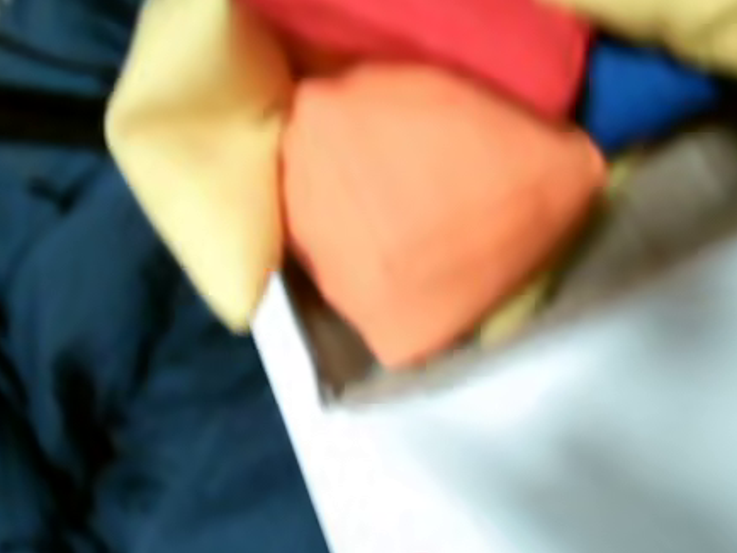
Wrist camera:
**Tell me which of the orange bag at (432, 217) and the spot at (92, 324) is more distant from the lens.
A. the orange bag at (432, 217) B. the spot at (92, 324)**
B. the spot at (92, 324)

